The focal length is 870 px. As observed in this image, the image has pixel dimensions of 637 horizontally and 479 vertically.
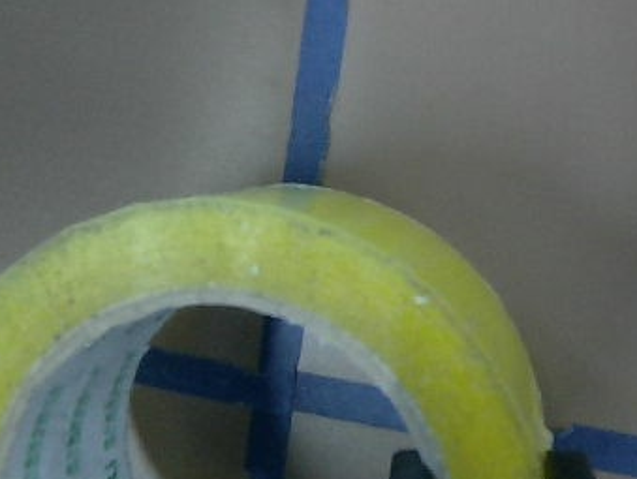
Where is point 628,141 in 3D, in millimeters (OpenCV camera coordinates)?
(66, -21, 180)

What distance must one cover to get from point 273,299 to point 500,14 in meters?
0.082

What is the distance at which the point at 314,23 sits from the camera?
19.4 centimetres

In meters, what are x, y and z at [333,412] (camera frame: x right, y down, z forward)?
(0.004, 0.040, 0.206)

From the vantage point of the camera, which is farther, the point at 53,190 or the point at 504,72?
the point at 53,190

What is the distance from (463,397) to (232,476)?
0.090 metres

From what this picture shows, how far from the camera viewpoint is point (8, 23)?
8.42 inches

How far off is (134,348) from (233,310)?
0.027m

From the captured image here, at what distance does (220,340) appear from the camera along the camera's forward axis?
21.1 cm

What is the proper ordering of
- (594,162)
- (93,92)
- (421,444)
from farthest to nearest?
(93,92) → (594,162) → (421,444)

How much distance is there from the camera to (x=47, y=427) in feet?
0.573

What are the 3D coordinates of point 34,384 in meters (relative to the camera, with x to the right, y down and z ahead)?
(-0.050, 0.025, 0.162)

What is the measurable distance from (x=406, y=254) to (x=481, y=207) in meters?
0.041

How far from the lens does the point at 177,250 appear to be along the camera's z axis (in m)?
0.152

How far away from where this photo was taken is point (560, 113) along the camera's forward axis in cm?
18.3

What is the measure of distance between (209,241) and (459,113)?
0.068m

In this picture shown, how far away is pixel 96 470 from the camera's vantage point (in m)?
0.195

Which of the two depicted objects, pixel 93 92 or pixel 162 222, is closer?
pixel 162 222

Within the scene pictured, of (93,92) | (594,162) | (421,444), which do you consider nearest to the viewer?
(421,444)

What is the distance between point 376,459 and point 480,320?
0.061m

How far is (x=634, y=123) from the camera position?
7.03 inches

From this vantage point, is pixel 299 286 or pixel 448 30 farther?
pixel 448 30

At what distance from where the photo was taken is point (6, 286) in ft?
0.532
